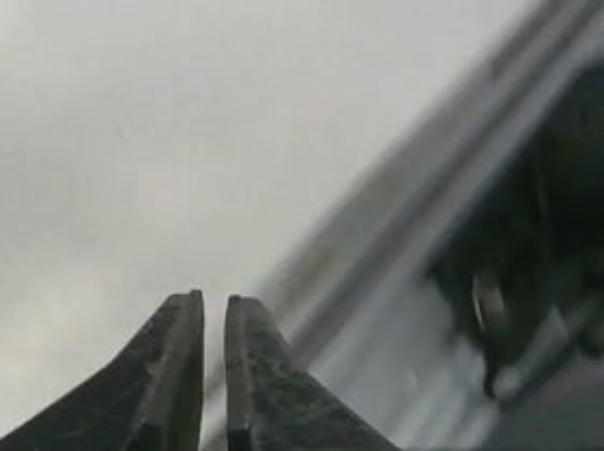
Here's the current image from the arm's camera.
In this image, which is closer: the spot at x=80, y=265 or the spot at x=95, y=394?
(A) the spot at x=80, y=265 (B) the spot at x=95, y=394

B

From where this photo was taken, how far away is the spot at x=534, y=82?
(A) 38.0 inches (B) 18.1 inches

B

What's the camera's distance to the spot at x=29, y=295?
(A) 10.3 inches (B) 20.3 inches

A

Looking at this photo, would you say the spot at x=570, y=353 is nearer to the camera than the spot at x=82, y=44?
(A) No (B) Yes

A

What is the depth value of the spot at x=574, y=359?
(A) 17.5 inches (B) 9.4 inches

A

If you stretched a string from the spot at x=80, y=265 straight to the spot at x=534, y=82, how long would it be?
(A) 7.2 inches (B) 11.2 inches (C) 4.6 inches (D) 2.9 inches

B

